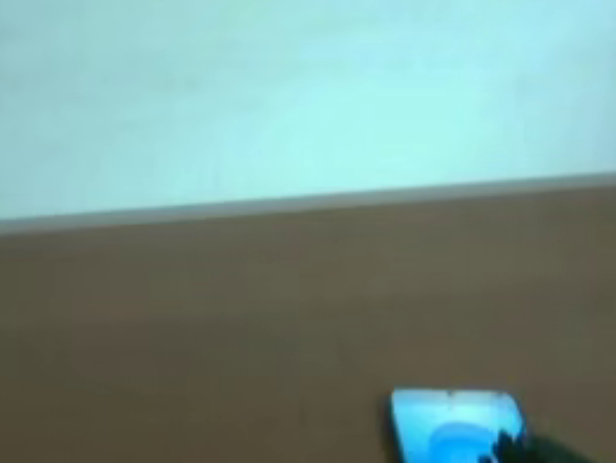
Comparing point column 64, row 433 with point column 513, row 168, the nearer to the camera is point column 64, row 433.
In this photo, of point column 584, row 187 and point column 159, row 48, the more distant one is point column 584, row 187.
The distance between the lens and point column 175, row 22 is 59.3 cm.
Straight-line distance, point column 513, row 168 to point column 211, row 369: 38.4 cm.
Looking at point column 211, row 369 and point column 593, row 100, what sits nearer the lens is point column 211, row 369.
